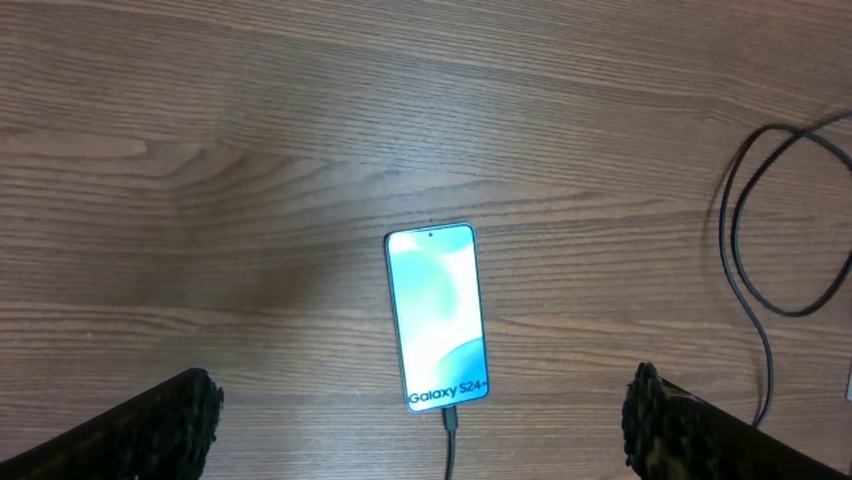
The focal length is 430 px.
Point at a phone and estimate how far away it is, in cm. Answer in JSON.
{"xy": [430, 252], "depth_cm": 36.0}
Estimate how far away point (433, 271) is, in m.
0.363
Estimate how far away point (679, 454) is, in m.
0.080
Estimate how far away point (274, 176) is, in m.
0.336
